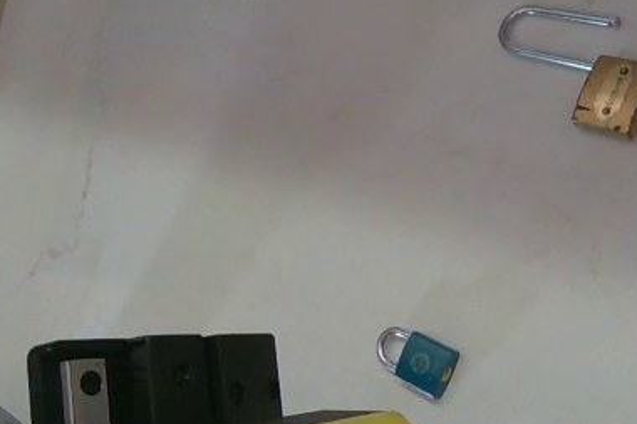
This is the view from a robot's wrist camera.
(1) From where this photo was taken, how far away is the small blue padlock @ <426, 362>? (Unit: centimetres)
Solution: 31.0
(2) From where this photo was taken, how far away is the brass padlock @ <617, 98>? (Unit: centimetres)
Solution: 26.6
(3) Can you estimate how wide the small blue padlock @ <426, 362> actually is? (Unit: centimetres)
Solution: 2.4
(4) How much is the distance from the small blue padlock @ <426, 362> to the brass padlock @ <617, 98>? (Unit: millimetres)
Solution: 140
